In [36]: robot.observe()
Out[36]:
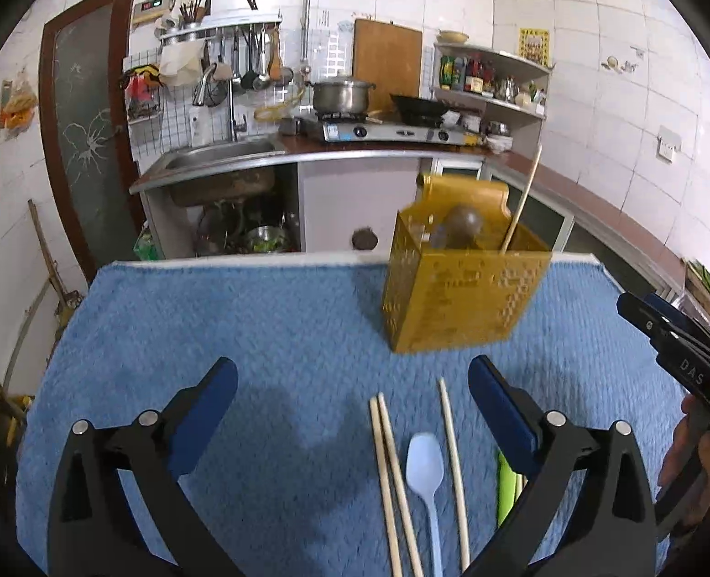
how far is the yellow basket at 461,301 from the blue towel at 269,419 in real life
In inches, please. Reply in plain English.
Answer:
8.1 inches or so.
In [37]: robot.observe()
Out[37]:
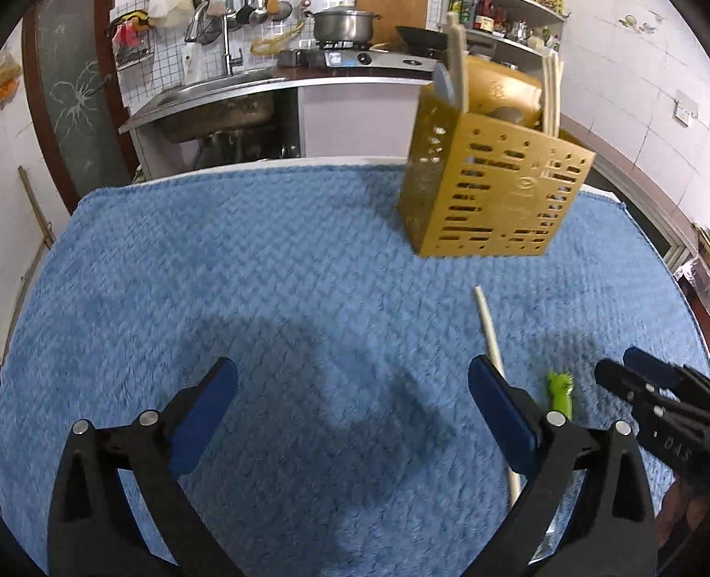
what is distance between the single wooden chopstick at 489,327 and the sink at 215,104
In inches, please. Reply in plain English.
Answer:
Straight line: 39.1 inches.
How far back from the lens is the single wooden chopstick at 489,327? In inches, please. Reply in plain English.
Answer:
7.5 inches or so.
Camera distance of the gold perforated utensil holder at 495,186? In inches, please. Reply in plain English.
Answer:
Estimated at 7.2 inches.
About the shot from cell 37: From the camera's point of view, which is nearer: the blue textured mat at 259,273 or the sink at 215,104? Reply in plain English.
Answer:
The blue textured mat, I think.
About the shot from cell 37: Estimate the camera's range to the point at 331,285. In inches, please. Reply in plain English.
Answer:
8.3 inches, roughly.
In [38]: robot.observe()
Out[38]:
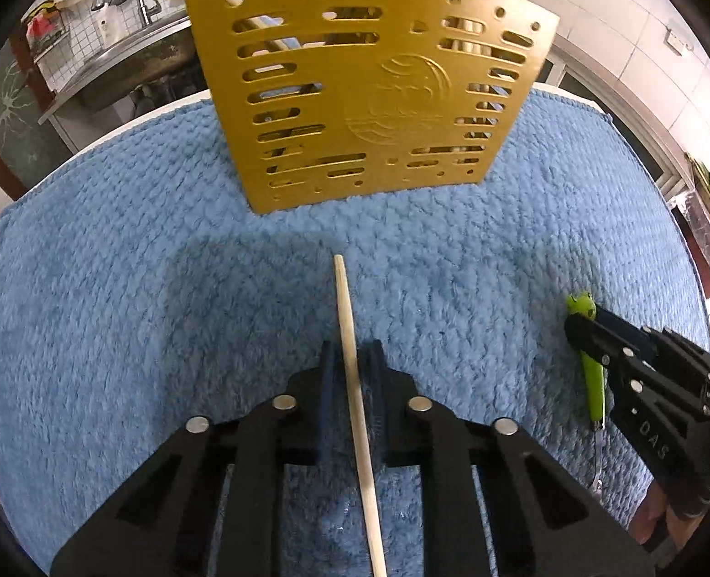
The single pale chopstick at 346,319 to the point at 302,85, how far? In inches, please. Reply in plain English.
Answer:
It comes to 4.0 inches.
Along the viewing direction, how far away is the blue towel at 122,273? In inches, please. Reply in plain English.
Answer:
Its depth is about 5.2 inches.
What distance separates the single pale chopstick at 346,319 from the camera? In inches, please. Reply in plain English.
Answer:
Estimated at 5.0 inches.
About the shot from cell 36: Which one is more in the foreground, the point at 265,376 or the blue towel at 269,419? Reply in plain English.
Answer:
The blue towel at 269,419 is nearer.
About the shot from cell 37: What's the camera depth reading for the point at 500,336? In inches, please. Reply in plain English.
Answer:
The point at 500,336 sits about 7.5 inches away.
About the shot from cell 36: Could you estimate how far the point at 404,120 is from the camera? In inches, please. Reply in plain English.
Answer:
It's roughly 46.7 inches from the lens.
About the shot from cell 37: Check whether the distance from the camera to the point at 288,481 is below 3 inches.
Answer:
No
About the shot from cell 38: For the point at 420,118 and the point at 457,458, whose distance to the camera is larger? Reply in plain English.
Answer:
The point at 420,118 is further.
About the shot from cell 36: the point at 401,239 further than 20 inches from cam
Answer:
No
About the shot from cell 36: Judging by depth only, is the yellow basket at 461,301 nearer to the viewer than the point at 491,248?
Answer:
Yes
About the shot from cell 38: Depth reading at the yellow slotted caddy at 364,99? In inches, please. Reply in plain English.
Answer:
Depth: 3.8 inches.
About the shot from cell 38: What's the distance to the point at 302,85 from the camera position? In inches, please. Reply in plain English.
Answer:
3.4 inches or so.
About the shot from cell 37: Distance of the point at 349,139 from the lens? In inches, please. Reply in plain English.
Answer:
Approximately 39.7 inches.
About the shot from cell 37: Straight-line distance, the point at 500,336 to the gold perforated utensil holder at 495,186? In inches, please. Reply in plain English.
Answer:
Straight line: 4.5 inches.
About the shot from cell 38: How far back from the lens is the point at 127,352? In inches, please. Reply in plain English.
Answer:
4.5 inches.
